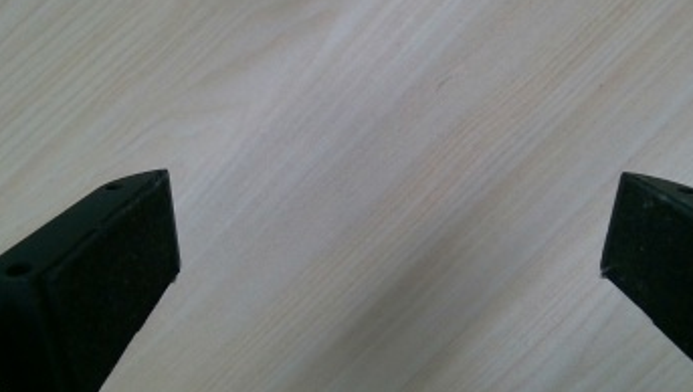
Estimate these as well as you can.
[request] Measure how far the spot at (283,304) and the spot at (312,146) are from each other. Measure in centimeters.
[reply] Around 6.5 cm, point to point.
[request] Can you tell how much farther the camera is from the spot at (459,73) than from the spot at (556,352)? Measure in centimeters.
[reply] The spot at (459,73) is farther by 2.4 cm.
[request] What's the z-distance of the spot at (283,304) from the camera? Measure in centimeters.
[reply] 17.4 cm, roughly.
